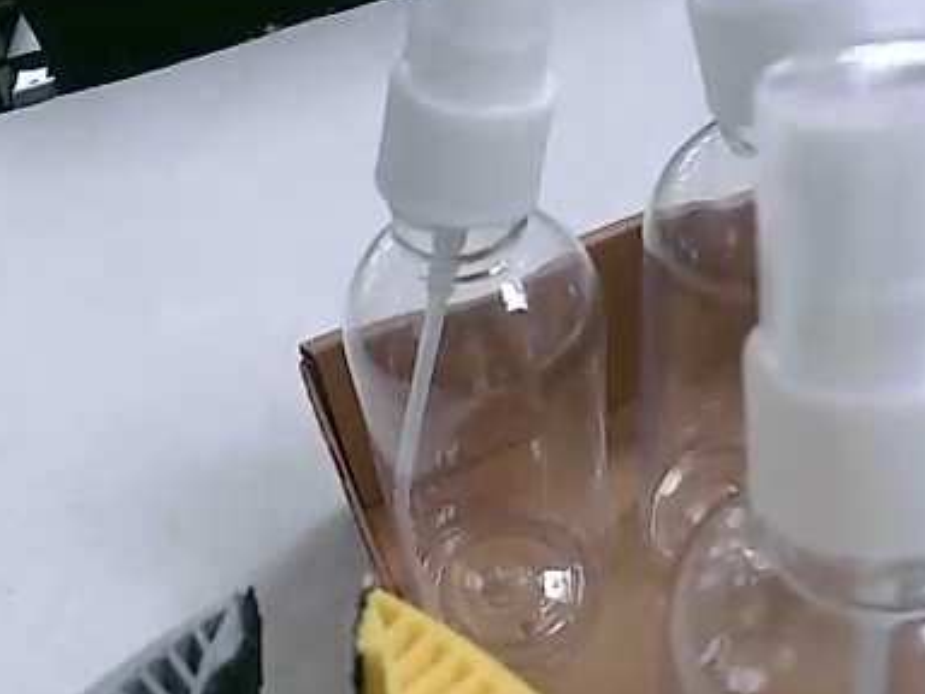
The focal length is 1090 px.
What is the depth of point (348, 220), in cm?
32.4
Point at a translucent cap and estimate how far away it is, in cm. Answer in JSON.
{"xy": [882, 360], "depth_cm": 9.1}
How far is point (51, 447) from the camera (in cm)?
28.8
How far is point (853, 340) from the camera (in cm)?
9.1
